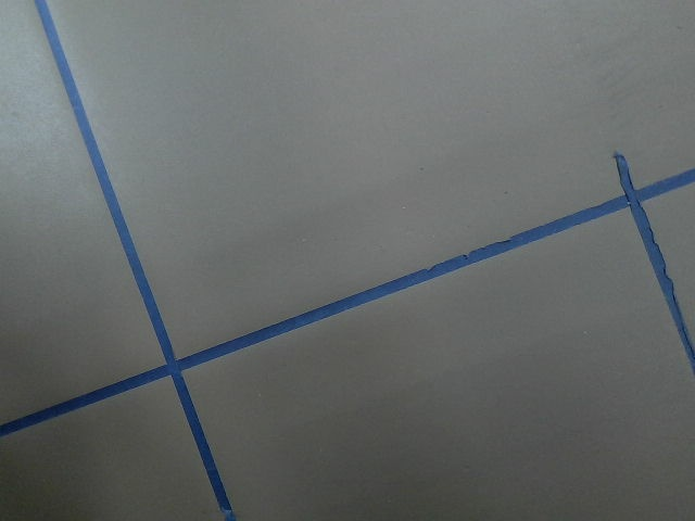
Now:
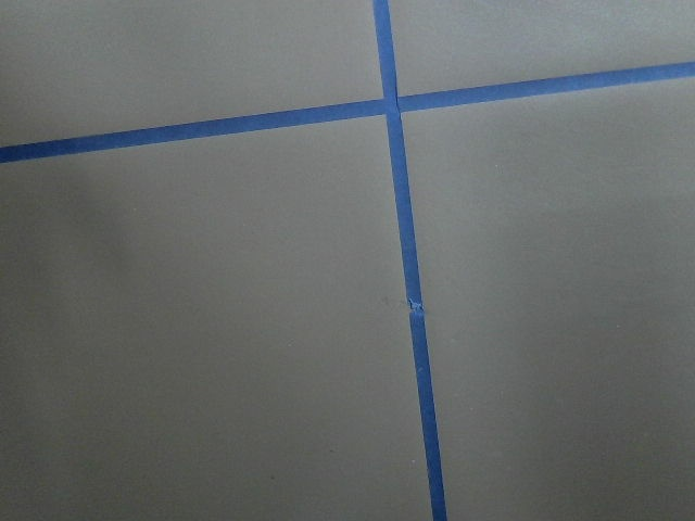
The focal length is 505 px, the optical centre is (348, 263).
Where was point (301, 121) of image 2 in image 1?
[114, 392]
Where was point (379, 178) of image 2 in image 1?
[177, 422]
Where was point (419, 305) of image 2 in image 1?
[230, 511]
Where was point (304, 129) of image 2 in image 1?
[117, 398]
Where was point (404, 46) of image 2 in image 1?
[172, 323]
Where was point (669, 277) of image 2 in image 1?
[421, 453]
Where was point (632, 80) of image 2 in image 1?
[345, 308]
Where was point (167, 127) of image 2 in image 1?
[28, 416]
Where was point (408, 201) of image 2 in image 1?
[202, 434]
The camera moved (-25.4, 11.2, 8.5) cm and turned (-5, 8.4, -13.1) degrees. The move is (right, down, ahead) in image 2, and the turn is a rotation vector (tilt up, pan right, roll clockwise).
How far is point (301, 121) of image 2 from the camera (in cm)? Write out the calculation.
Same point in image 1: (114, 392)
Lens distortion: small
With the camera's turn undone = (114, 392) rotated by (5, -8.4, 13.1) degrees = (1, 287)
Disparity in x = 1 - 301 = -300 px
Pixels from centre = 1 - 348 = -347 px
Depth = (focal length * move right - pixels from centre * move ahead) / disparity = (505 * (-25.4) - (-347) * 8.5) / (-300) = (-12827 - (-2949.5)) / (-300) = -9877.5 / (-300) = 32.9 cm
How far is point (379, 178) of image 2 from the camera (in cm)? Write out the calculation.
Same point in image 1: (177, 422)
Lens distortion: small
With the camera's turn undone = (177, 422) rotated by (5, -8.4, 13.1) degrees = (66, 331)
Disparity in x = 66 - 379 = -313 px
Pixels from centre = 66 - 348 = -282 px
Depth = (focal length * move right - pixels from centre * move ahead) / disparity = (505 * (-25.4) - (-282) * 8.5) / (-313) = (-12827 - (-2397)) / (-313) = -10430 / (-313) = 33.3 cm
